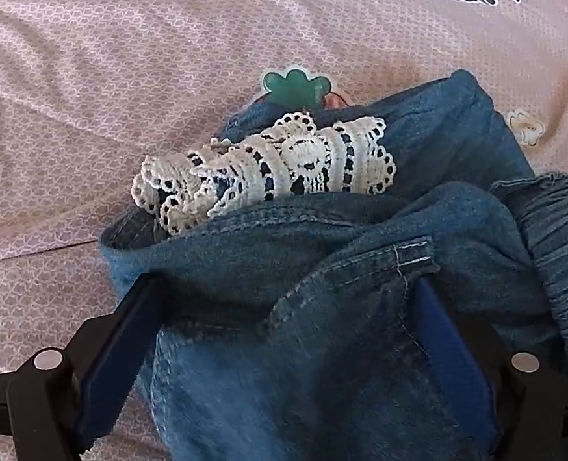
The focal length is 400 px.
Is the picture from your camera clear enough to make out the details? Yes, it's a little soft, but the lace pattern and the denim stitching can be made out.
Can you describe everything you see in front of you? A crumpled blue denim garment lies on a pale pinkish patterned fabric, with a piece of cream lace showing at its top. Part of a green, leaf-like print is visible just behind it. My two dark gripper fingers reach in from the left and right, over the denim.
Looking at this photo, what's the depth of the blue denim pants located at (350, 350)? Give it in cm. Format: JSON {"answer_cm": 9.8}
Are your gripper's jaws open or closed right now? They are open.
